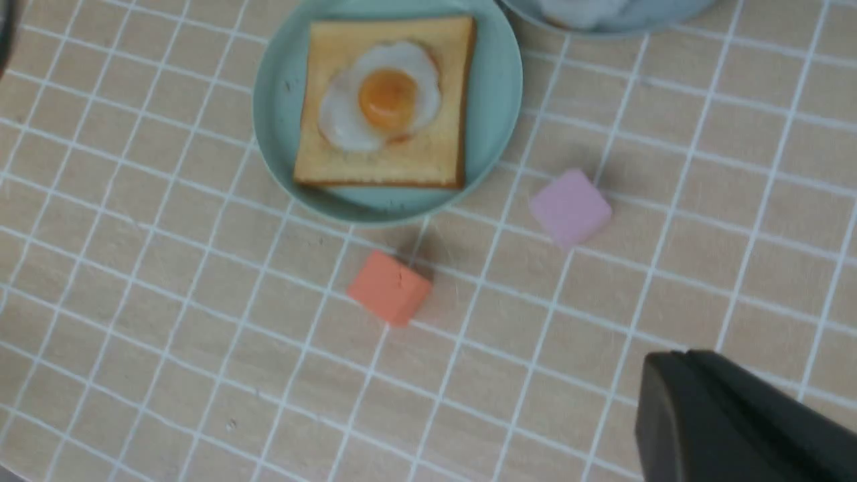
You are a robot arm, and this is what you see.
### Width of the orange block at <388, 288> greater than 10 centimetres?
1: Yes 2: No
2

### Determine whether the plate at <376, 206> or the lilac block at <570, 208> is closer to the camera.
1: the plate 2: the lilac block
2

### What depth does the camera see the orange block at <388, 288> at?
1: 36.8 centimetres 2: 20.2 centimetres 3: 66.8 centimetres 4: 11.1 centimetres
1

